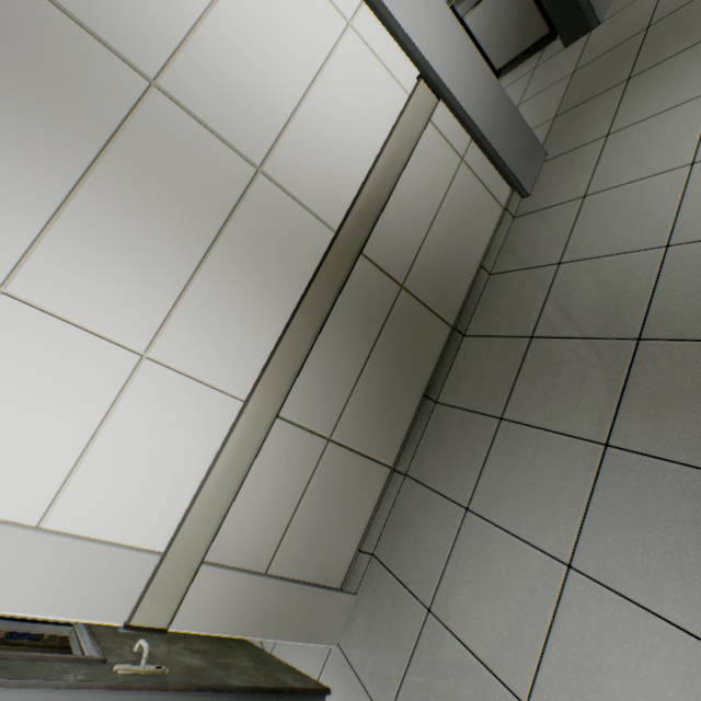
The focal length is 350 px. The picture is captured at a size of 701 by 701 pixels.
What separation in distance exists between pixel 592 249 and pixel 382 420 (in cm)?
153

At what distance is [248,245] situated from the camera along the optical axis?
5.46ft

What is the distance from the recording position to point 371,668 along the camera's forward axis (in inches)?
69.5

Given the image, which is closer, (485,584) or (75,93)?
(75,93)

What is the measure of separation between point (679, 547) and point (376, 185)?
6.52 ft

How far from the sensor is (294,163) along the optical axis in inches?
69.2

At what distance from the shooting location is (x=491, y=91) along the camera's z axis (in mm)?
2316

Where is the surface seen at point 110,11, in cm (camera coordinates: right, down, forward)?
(-93, -131, 136)

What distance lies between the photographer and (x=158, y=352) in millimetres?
1500

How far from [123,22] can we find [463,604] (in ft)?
9.24

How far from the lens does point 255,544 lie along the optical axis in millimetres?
1759

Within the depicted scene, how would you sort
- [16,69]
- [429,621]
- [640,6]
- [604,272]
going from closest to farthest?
[16,69] → [429,621] → [604,272] → [640,6]

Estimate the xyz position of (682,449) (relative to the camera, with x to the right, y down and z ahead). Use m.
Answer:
(1.20, 0.36, 1.26)

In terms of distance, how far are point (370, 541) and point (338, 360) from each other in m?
1.11

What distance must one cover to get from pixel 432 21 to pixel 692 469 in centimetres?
257

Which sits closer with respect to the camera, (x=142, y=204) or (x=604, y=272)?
(x=142, y=204)

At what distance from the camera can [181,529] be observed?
153 cm

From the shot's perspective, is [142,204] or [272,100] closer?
[142,204]

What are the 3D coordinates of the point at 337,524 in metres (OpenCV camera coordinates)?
(-0.07, 0.99, 1.99)

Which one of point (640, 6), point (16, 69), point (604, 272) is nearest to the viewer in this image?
point (16, 69)

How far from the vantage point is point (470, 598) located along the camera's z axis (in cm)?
157

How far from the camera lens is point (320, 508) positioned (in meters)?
1.93

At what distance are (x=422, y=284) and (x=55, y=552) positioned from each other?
2.16 m
